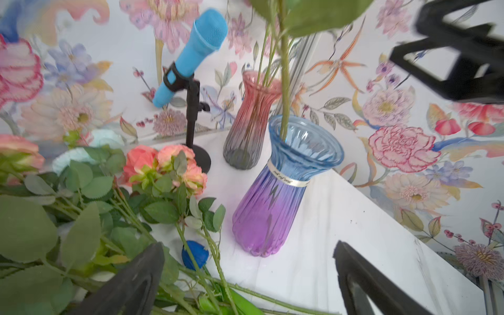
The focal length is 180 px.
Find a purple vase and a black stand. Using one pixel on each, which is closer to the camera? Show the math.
Purple vase: pixel (254, 227), depth ~ 28.5 cm
Black stand: pixel (184, 83), depth ~ 32.8 cm
Comparison: 28.5 < 32.8
Closer: purple vase
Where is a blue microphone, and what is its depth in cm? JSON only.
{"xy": [209, 33], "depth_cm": 25.9}
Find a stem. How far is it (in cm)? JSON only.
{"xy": [181, 233], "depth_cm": 27.4}
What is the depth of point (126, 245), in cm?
22.9
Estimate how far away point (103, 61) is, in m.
0.327
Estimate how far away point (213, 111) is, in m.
0.560
